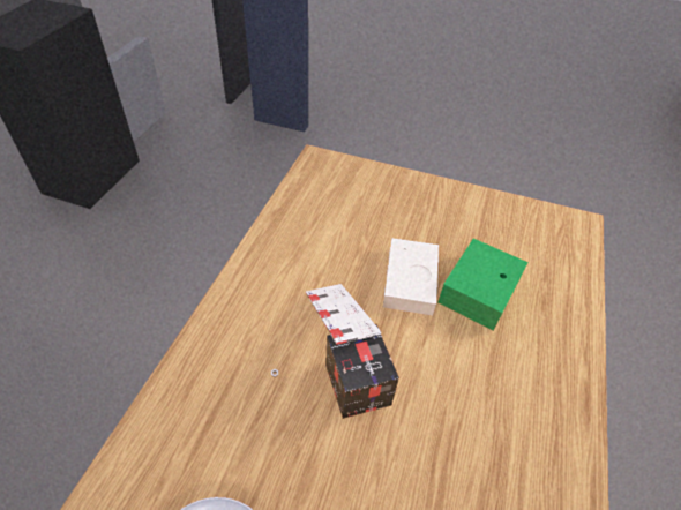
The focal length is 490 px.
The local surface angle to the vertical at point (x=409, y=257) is 90°.
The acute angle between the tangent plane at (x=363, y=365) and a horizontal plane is 0°.
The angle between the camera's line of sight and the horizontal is 49°.
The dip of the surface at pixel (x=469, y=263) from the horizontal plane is 0°.
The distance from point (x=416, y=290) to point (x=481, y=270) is 0.108 m.
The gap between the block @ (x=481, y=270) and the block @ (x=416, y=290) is 0.007 m.
